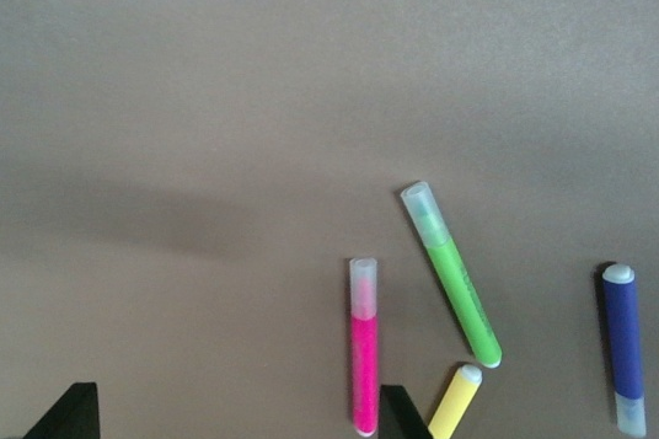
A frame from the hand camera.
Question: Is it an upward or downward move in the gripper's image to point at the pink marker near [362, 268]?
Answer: up

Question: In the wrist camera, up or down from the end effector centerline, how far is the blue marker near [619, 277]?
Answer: 28 mm up

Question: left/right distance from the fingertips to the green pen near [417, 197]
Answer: 89 mm right

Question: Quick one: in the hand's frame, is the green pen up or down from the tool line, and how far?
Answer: 74 mm up

